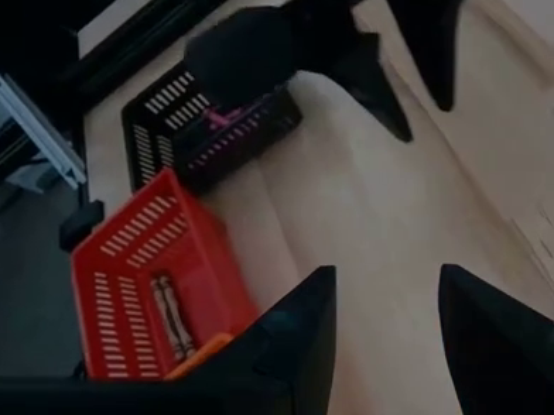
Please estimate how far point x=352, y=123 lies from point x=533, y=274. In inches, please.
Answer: Around 7.0 in, point to point.
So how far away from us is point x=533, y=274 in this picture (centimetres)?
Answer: Maybe 24.3 cm.
